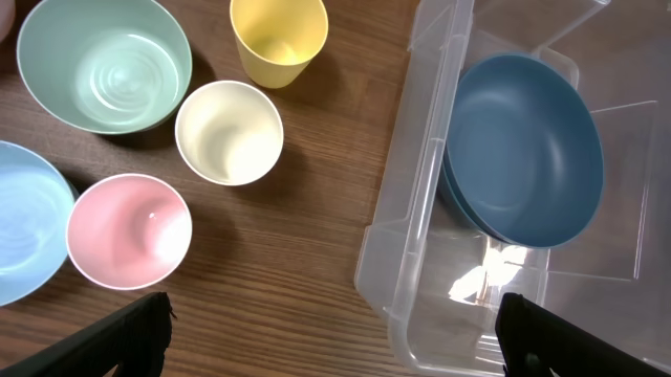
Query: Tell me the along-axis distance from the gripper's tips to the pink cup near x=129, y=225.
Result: 17.8 centimetres ahead.
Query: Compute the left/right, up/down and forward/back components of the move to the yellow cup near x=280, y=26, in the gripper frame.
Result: In the gripper's frame, the offset from the fingertips to the yellow cup near x=280, y=26 is 5.4 centimetres to the left, 7.0 centimetres up and 29.1 centimetres forward.
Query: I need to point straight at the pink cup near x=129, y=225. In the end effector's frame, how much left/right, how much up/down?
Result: The alignment correction needed for the pink cup near x=129, y=225 in the gripper's frame is 18.0 centimetres to the left and 8.5 centimetres down.
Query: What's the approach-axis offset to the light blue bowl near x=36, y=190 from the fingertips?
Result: 18.2 centimetres in the pointing direction.
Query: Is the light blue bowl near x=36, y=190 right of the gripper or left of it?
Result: Going by the photo, left.
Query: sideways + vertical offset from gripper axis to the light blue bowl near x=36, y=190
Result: The gripper should go 25.3 centimetres to the left and 5.3 centimetres down.
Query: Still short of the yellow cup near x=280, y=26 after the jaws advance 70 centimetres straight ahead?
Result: No
